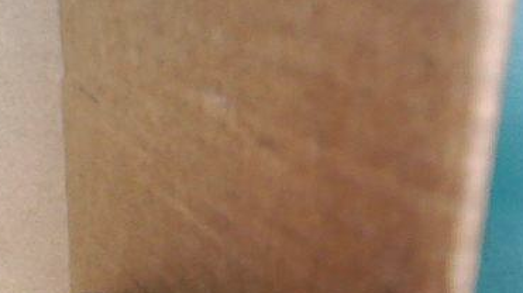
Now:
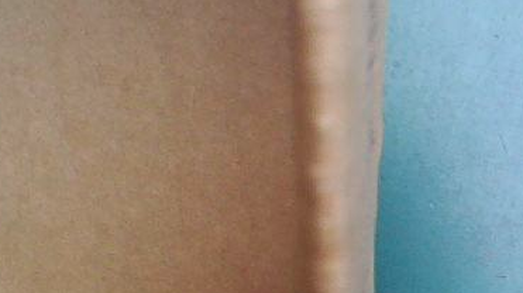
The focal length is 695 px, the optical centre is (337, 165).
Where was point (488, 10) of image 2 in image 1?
out of view
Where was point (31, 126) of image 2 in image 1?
out of view
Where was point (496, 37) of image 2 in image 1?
out of view
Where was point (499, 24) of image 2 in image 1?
out of view
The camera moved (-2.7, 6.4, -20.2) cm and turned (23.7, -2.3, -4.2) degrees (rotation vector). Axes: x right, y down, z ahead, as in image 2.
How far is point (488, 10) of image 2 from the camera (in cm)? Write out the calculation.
In image 1: out of view, so can't triangulate
Depth by eye ≈ 35.9 cm
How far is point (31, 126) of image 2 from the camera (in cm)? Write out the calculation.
In image 1: out of view, so can't triangulate
Depth by eye ≈ 17.1 cm
